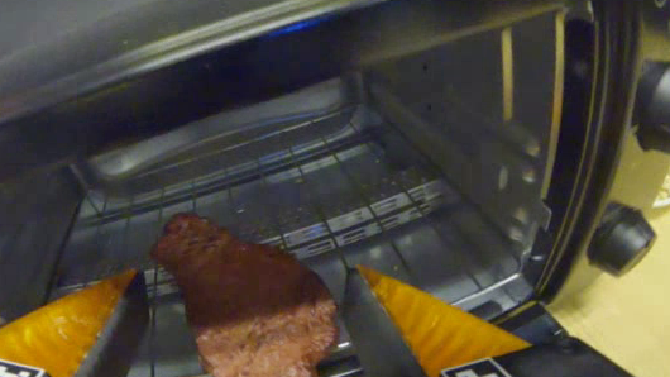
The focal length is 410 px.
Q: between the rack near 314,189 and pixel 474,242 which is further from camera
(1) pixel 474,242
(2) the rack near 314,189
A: 2
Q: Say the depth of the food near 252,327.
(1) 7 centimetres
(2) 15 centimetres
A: 2
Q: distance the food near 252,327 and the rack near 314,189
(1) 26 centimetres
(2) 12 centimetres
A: 2
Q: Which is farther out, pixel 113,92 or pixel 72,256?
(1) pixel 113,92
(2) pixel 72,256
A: 2
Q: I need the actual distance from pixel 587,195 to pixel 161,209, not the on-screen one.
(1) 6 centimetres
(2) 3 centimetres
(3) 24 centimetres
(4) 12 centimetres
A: 3
